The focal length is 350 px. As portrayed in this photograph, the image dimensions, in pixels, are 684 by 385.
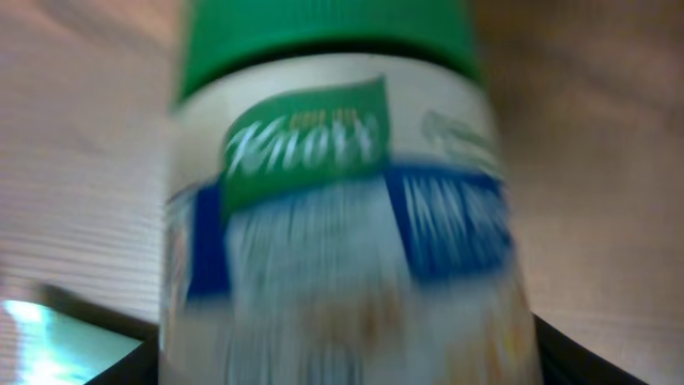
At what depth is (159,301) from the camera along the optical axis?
133 mm

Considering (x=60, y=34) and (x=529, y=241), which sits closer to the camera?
(x=60, y=34)

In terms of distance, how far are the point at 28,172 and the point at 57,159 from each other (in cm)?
1.2

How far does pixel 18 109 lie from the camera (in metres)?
0.110

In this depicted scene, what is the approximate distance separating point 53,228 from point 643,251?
0.725ft

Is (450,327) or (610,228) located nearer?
(450,327)

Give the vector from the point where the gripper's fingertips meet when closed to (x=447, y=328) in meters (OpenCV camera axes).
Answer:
(0.016, -0.015, -0.045)

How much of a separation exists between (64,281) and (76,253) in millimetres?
13

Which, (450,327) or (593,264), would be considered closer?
(450,327)

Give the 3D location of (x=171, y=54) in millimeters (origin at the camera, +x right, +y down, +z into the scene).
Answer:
(-52, -42, 106)

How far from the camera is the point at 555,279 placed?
0.136 metres

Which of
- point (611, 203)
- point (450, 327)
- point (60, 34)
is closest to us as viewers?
point (450, 327)

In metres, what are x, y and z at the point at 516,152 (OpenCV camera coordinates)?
(0.062, -0.013, 0.120)

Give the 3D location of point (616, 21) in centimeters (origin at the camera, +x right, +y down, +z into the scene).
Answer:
(8.7, -5.3, 10.8)

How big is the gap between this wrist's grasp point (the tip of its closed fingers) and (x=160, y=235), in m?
0.073

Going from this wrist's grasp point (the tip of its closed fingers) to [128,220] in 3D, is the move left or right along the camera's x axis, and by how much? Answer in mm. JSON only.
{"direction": "left", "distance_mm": 75}

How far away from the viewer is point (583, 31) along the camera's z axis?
0.108m

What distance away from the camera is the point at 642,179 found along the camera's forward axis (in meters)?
0.124

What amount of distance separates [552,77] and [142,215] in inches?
5.78

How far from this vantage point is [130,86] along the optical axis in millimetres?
109

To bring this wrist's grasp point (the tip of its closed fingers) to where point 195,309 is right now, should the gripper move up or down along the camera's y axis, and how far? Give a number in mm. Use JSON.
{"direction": "up", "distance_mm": 16}

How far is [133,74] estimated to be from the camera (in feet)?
0.353

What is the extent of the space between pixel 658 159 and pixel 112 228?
0.196 metres

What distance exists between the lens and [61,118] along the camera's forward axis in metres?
0.111

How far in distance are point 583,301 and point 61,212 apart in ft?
0.661

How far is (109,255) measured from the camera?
126 millimetres

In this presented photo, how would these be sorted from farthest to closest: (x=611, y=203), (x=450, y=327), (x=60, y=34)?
(x=611, y=203) → (x=60, y=34) → (x=450, y=327)
